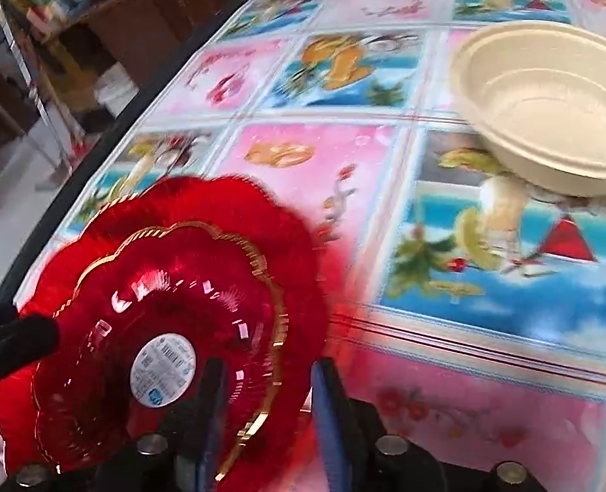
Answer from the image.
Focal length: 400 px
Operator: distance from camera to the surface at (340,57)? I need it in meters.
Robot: Approx. 0.337 meters.
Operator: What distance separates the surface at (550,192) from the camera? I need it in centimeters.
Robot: Approx. 19.5 centimeters.
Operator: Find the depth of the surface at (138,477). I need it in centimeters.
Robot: Approx. 6.4 centimeters.
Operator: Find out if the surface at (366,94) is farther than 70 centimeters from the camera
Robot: No.
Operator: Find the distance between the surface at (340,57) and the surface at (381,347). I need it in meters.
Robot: Approx. 0.269 meters.
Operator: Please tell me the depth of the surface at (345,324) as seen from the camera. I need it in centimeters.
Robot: Approx. 19.4 centimeters.
